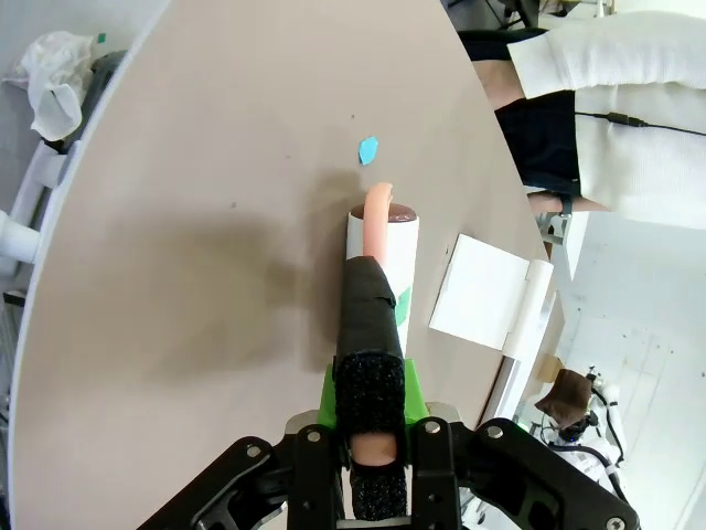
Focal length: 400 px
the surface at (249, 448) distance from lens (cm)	10
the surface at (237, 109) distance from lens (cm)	16
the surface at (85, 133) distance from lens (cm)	11
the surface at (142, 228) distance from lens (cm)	14
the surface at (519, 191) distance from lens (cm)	54
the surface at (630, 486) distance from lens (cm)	277
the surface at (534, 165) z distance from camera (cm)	63
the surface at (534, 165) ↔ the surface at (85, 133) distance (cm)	67
